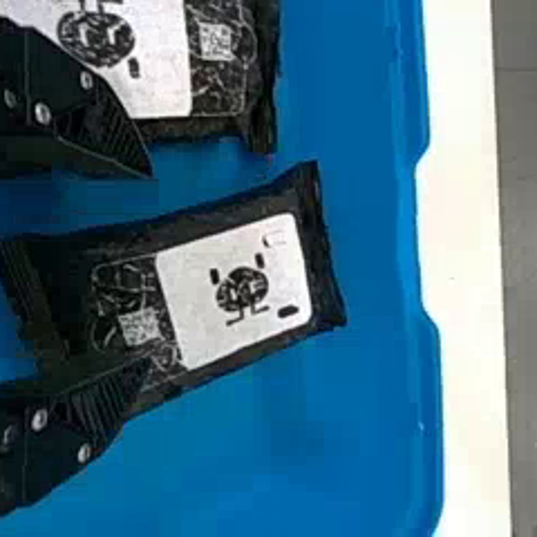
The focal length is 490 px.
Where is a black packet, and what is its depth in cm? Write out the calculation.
Position in the image: (198, 287)
Edge pixels: (25, 337), (329, 260)
Span in pixels = √((329 - 25)² + (337 - 260)²) = 314 px
Physical span ≈ 13.7 cm
Distance from the camera = focal length · physical span / span in pixels = 490 · 13.7 / 314 = 21.4 cm
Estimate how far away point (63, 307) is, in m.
0.188
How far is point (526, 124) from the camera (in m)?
1.828
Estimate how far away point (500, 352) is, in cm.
42.1
